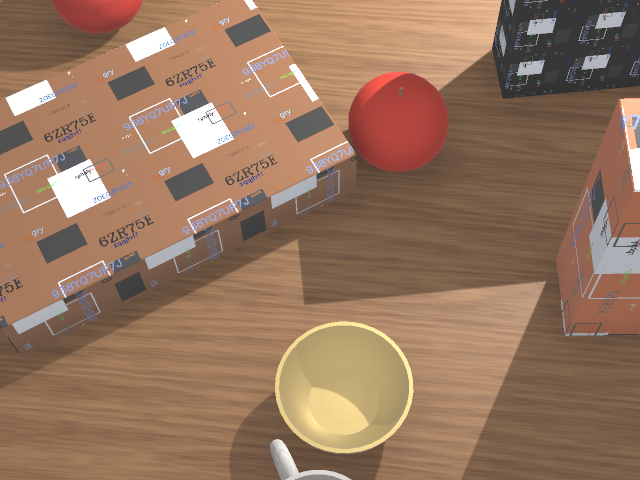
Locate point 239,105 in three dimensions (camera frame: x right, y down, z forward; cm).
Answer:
(-6.5, -10.8, 88.8)

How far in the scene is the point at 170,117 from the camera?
88.4 centimetres

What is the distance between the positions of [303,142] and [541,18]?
20.9 centimetres

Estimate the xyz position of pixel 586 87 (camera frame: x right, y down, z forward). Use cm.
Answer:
(23.0, -13.2, 95.1)

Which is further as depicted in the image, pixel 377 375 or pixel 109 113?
pixel 109 113

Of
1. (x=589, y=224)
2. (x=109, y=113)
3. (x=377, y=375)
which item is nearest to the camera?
(x=589, y=224)

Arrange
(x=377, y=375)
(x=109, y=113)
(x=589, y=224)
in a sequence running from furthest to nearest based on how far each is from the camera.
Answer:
(x=109, y=113)
(x=377, y=375)
(x=589, y=224)

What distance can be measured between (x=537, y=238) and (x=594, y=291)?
0.12m

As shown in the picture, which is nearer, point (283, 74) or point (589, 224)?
point (589, 224)

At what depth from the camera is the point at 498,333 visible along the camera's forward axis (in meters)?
0.86

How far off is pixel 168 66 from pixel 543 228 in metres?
0.34

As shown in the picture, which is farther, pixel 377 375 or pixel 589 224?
pixel 377 375

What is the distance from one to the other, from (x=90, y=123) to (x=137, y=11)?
0.471 feet

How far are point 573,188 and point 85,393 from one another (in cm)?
42.7

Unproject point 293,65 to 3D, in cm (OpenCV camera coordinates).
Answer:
(-2.2, -14.3, 90.5)

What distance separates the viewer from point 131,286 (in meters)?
0.85

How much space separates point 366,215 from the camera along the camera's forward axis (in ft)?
2.97

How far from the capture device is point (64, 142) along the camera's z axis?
2.871 ft

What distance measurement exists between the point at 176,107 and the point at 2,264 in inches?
7.32

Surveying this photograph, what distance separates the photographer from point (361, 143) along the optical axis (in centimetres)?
88.2

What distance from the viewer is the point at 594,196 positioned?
74.9 centimetres

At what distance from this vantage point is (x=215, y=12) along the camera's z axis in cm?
93.2

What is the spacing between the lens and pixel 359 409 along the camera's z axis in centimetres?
82.5
